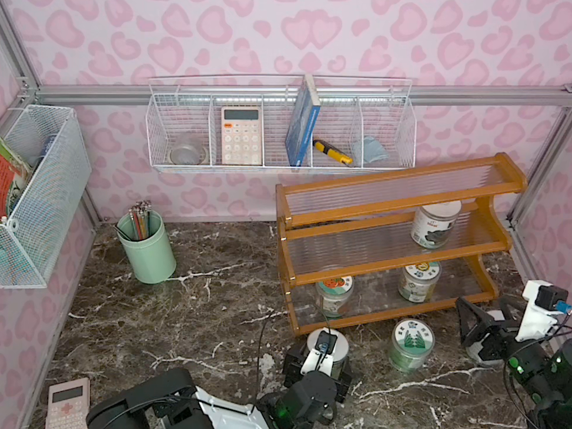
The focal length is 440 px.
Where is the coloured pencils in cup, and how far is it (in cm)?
(140, 213), 100.2 cm
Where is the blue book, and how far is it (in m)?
(302, 123), 0.897 m
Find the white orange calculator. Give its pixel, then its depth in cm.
(241, 124), 95.9 cm
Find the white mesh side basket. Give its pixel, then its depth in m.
(21, 250), 0.742 m
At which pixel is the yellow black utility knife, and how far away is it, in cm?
(329, 151), 97.0 cm
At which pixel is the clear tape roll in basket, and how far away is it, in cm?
(190, 153), 96.0 cm
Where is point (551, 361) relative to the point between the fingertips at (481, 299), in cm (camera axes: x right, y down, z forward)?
2.3, 6.8, -15.8
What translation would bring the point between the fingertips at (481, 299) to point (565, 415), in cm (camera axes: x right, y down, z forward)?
3.6, 13.7, -16.8
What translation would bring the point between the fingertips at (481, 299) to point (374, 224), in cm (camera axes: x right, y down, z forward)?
-13.5, -14.3, 22.7
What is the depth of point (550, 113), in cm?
104.0
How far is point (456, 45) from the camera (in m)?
0.918
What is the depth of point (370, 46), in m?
0.919
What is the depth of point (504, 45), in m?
0.918
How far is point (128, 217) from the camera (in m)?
1.013
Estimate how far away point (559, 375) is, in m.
0.571
